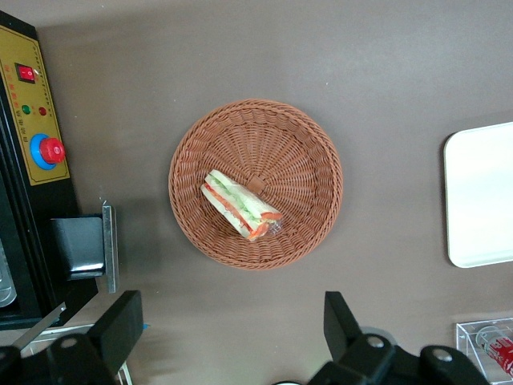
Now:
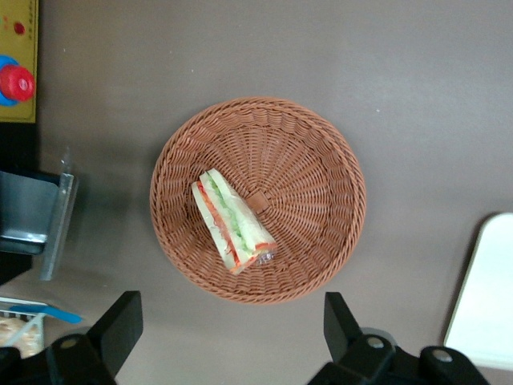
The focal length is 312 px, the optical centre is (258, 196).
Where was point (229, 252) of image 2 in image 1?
[243, 225]
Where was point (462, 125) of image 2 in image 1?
[398, 73]
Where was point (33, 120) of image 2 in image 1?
[68, 176]
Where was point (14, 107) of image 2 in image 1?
[54, 168]
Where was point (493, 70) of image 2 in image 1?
[406, 23]
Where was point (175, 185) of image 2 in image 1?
[188, 192]
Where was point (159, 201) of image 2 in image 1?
[179, 207]
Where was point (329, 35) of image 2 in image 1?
[270, 39]
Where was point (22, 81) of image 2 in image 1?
[55, 148]
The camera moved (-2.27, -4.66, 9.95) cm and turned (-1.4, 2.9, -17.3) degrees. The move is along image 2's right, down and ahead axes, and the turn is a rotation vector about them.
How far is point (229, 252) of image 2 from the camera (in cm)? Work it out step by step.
In image 1: (243, 225)
Lens distortion: small
With the camera's turn undone = (243, 225) rotated by (1.4, -2.9, 17.3) degrees = (221, 209)
Parallax in y = 209 - 252 = -43 px
Pixels from centre = 209 - 196 = 13 px
Depth = (focal length * move down - pixels from centre * move ahead) / parallax = (312 * (-4.66) - 13 * 9.95) / (-43) = (-1453.92 - 129.35) / (-43) = -1583.27 / (-43) = 36.8 cm
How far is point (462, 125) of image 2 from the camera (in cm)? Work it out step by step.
In image 1: (398, 73)
Lens distortion: small
With the camera's turn undone = (398, 73) rotated by (1.4, -2.9, 17.3) degrees = (411, 112)
Parallax in x = 411 - 462 = -51 px
Pixels from centre = 411 - 258 = 153 px
Depth = (focal length * move right - pixels from centre * move ahead) / parallax = (312 * (-2.27) - 153 * 9.95) / (-51) = (-708.24 - 1522.35) / (-51) = -2230.59 / (-51) = 43.7 cm
